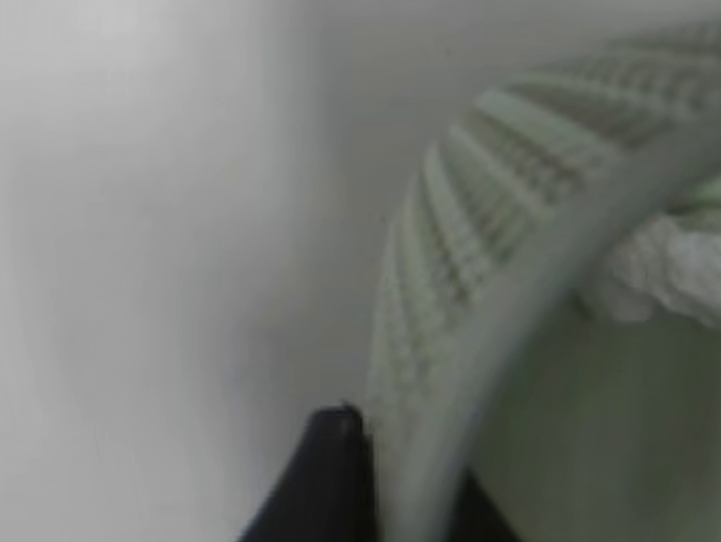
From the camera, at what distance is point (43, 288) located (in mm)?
202

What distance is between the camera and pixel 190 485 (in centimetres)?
22.4

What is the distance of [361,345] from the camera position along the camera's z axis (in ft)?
0.707

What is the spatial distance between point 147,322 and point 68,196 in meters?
0.031

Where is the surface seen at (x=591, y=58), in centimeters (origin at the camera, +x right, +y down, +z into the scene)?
(4.5, -4.1, 19.2)

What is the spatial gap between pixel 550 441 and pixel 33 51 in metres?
0.118

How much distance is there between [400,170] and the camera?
0.202 m

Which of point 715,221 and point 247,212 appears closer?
point 715,221

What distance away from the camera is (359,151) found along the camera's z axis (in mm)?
200

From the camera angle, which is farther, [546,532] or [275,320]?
[275,320]

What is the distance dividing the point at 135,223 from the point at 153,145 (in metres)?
0.016

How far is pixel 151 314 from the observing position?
207 mm

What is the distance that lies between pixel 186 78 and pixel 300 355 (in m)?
0.064

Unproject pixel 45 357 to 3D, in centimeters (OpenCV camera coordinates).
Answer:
(-6.5, 1.8, 20.8)

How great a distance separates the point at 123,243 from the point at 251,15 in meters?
0.052

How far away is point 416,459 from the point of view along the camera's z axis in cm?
10.4

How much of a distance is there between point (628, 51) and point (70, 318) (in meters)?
0.123

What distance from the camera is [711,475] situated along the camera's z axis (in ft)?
0.608

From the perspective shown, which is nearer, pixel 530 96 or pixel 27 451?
pixel 530 96

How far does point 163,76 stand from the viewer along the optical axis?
18.9 cm

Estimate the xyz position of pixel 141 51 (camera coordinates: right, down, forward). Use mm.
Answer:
(-41, -41, 187)
